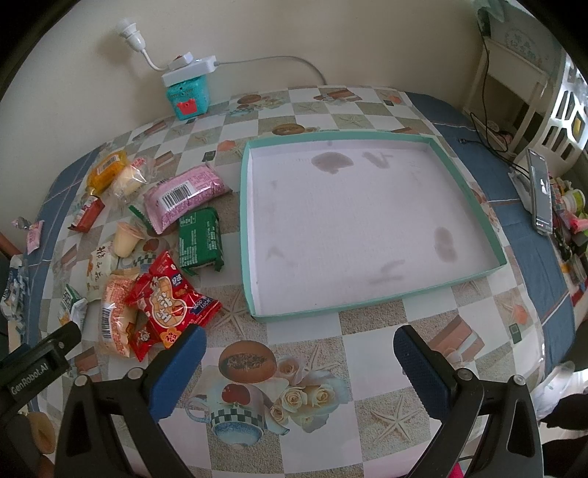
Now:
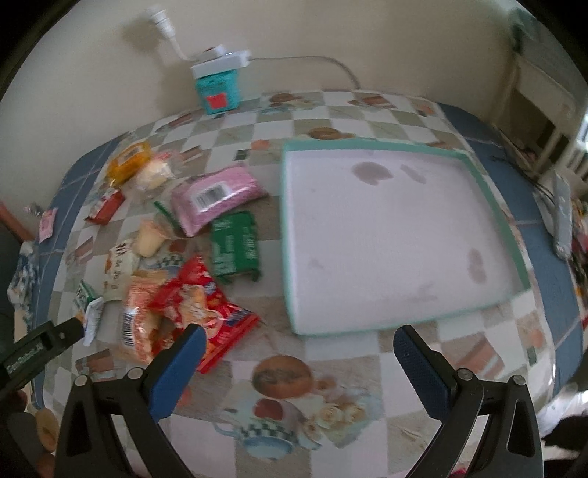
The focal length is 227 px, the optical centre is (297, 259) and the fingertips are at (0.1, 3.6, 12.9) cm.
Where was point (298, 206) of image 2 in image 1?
[257, 199]
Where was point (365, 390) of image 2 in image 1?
[330, 372]
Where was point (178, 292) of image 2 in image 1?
[149, 285]
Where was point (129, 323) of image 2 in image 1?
[107, 316]
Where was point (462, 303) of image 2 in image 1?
[430, 281]
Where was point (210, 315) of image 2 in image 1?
[176, 304]
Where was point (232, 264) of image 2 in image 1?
[194, 256]
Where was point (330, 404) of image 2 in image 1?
[295, 387]
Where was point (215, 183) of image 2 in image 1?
[181, 183]
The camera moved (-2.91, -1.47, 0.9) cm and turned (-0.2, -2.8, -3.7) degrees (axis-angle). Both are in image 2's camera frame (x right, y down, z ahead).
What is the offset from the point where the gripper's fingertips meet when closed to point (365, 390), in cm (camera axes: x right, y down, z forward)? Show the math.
Same point in image 1: (330, 372)
Lens distortion: too large to triangulate
Depth ≈ 16.8 cm
Right of the camera ≈ 5.9 cm
Down from the camera ≈ 11.5 cm
Offset = (right, down, depth) − fingertips = (5.9, 11.5, 16.8) − (0.1, 3.6, 12.9) = (5.8, 7.9, 3.9) cm
Between the fingers? no
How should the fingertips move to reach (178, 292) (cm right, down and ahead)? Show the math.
Same point in image 1: (149, 285)
Lens distortion: significant, but it mostly cancels in the depth
With the camera's turn undone = (149, 285) rotated by (0.2, 2.8, 3.7) degrees = (163, 274)
Shift in y = 274 − 292 = -18 px
Pixels from centre = 274 − 259 = 15 px
Depth = (focal length × move down − pixels from centre × move ahead) / shift = (227 × (-1.47) − 15 × 0.9) / (-18) = (-333.69 − 13.5) / (-18) = -347.19 / (-18) = 19.3 cm
Right of the camera ≈ -11.4 cm
Down from the camera ≈ 3.2 cm
Offset = (right, down, depth) − fingertips = (-11.4, 3.2, 19.3) − (0.1, 3.6, 12.9) = (-11.5, -0.4, 6.4) cm
Between the fingers? no
